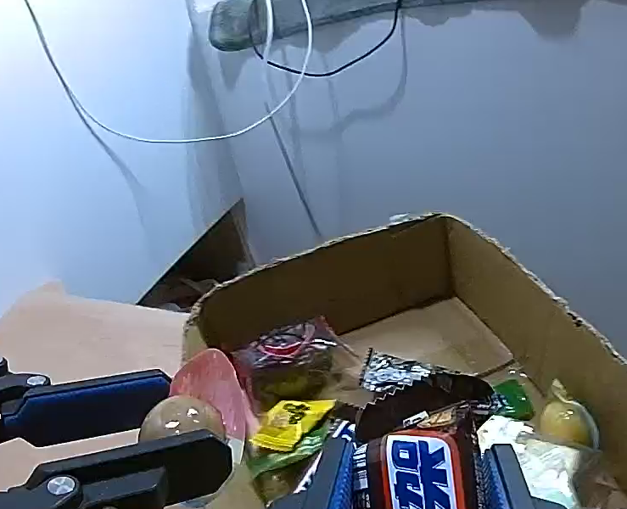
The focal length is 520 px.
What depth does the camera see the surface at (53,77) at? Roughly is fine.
53 centimetres.
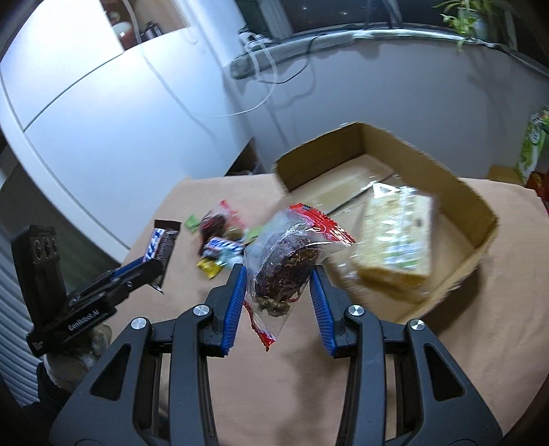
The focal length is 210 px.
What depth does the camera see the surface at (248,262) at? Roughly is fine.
12 centimetres.
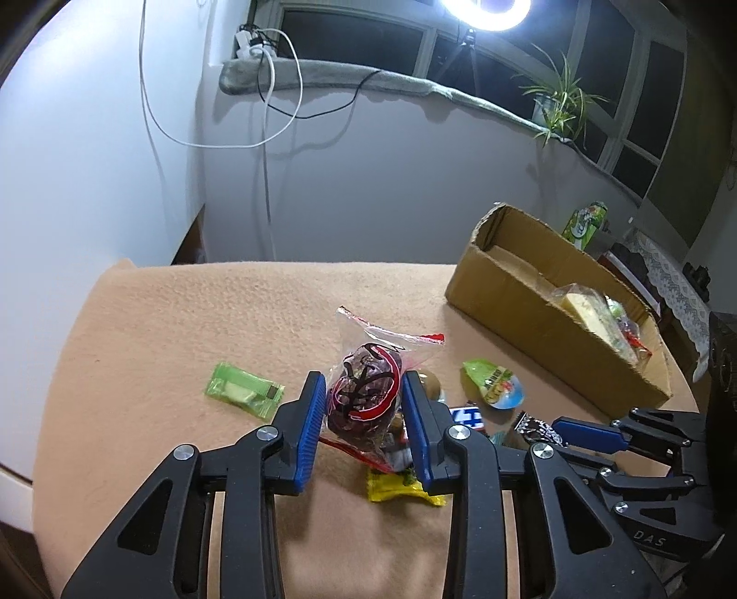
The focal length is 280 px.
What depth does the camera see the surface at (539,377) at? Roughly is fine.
20 centimetres.
